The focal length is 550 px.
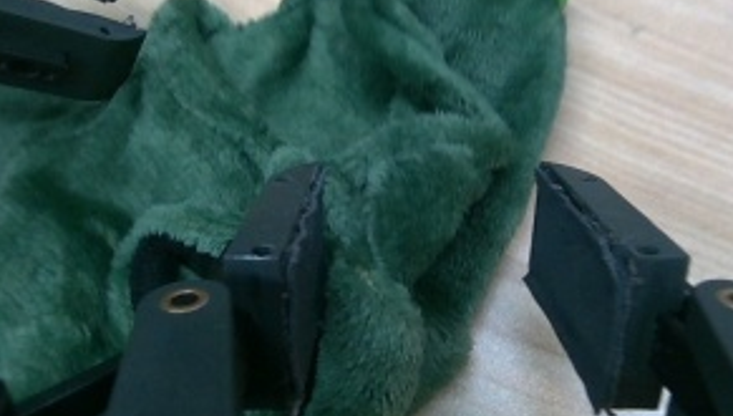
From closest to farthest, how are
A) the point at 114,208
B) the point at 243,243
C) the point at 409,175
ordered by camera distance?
the point at 243,243
the point at 409,175
the point at 114,208

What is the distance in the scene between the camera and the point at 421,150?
95mm

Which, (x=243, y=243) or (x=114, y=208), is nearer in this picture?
(x=243, y=243)

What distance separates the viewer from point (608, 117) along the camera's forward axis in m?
0.145

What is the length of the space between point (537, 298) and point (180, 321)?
0.194 ft

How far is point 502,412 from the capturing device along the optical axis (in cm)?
12.2

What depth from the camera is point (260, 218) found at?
80 mm

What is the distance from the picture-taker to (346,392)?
0.086 metres

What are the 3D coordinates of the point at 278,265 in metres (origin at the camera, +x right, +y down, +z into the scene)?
(-0.011, 0.007, 0.069)

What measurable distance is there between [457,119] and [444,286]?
0.033 metres

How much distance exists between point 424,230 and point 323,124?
0.217ft

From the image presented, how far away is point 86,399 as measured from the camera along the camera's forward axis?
0.213ft

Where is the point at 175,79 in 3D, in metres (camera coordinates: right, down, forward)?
(-0.053, -0.036, 0.153)

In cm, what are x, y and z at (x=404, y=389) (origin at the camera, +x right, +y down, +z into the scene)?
(0.6, 2.9, 9.0)

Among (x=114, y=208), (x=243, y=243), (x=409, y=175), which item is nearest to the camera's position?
(x=243, y=243)

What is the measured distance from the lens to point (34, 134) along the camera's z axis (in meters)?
0.151

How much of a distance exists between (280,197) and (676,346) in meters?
0.057

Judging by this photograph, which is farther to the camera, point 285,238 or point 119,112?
point 119,112

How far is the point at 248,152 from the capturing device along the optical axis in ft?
0.449

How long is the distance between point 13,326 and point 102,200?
0.037 m

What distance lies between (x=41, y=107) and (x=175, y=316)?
12.5 cm

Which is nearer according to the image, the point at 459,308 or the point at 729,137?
the point at 459,308

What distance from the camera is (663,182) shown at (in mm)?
135
